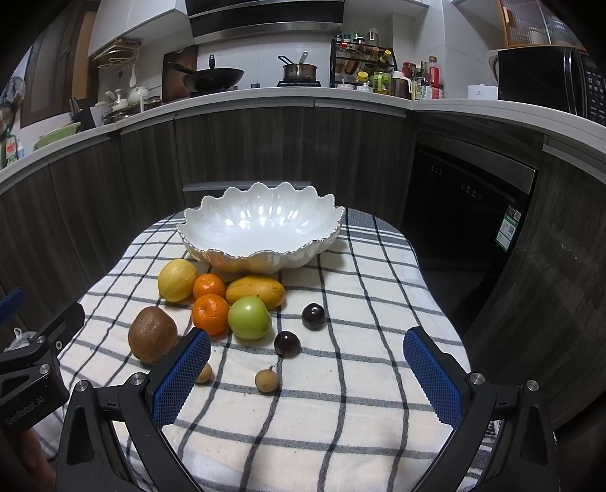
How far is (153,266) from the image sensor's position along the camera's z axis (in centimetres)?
35.4

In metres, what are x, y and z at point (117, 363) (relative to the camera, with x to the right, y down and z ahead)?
(-0.226, 0.124, 0.191)

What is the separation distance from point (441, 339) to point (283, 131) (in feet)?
2.785

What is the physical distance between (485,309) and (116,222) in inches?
58.26

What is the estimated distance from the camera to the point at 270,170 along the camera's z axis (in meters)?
0.889

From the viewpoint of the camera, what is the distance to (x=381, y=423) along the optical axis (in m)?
0.168

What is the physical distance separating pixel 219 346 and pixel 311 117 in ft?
2.715

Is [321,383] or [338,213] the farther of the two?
[338,213]

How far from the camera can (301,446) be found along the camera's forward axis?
0.153 m

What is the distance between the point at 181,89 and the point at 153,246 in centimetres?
135.2

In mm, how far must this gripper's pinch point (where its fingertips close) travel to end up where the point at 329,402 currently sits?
117

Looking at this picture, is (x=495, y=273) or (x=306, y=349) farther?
(x=495, y=273)

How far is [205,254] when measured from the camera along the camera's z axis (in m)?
0.290

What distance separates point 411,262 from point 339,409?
0.943 ft

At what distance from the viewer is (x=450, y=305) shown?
57.1 centimetres

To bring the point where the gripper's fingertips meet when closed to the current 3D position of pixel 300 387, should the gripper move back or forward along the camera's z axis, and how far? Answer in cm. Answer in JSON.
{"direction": "forward", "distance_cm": 7.5}

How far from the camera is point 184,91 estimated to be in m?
1.055

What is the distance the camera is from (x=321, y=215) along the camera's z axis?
1.440 feet

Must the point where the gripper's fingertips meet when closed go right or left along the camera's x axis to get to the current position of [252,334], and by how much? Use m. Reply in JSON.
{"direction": "left", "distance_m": 0.057}

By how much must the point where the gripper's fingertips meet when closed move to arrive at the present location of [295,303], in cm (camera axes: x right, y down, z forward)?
(-1.6, 2.0, 17.5)

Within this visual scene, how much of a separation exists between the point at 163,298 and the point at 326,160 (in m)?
0.784

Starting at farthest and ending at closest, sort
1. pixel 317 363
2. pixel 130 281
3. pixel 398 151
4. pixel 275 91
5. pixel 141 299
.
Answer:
1. pixel 398 151
2. pixel 275 91
3. pixel 130 281
4. pixel 141 299
5. pixel 317 363

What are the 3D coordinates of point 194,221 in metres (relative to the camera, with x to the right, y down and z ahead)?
(-0.208, -0.073, 0.395)

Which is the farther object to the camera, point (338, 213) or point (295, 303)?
point (338, 213)

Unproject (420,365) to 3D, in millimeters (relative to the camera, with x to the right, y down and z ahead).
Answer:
(50, 46, 86)

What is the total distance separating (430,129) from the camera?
62.8 centimetres

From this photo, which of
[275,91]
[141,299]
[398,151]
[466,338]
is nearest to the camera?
[141,299]
